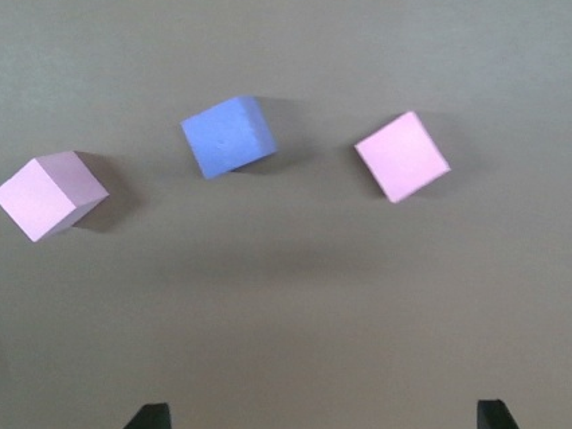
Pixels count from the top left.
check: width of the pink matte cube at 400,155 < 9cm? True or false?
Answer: True.
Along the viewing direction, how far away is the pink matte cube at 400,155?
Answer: It's 46.3cm away.
